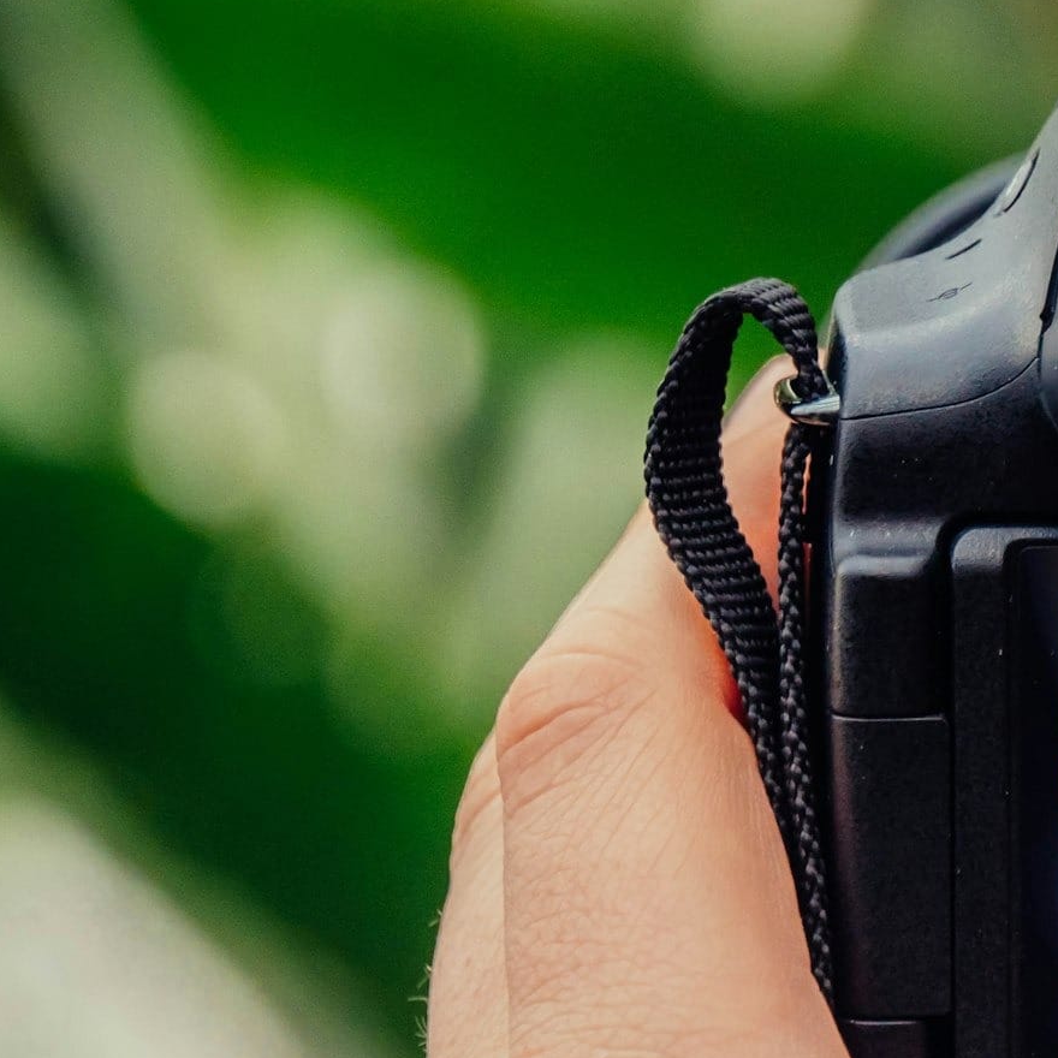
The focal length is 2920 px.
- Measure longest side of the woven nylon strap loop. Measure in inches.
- 2.2 inches
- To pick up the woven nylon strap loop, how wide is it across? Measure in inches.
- 0.4 inches
